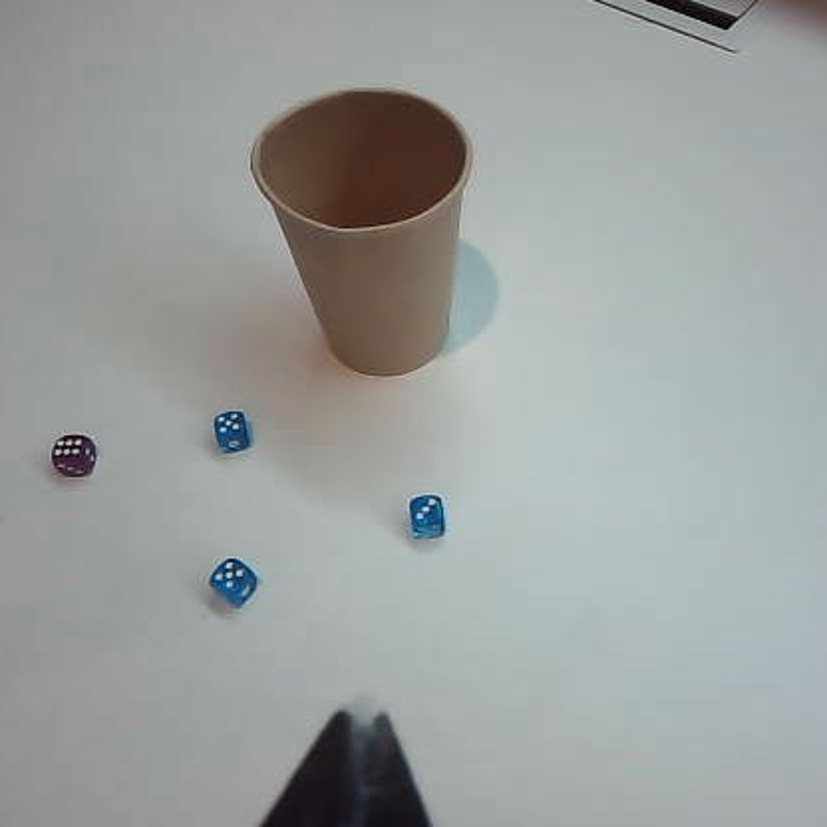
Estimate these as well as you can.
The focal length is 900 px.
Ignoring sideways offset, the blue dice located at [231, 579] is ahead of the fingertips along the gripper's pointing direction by 159 mm.
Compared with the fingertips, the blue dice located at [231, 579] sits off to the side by 67 mm to the left.
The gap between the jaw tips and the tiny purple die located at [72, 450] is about 277 mm.
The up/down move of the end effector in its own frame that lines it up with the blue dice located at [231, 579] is 141 mm down.
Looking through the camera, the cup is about 356 mm away.
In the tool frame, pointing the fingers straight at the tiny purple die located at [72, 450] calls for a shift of 135 mm to the left and 124 mm down.
